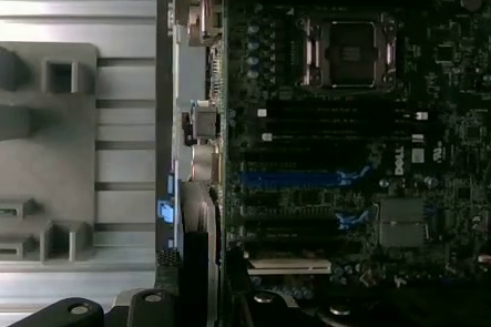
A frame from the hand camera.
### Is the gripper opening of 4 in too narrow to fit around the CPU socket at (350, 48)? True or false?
false

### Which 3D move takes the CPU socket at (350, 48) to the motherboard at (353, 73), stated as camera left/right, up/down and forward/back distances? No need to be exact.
right: 0 in, down: 1 in and forward: 0 in

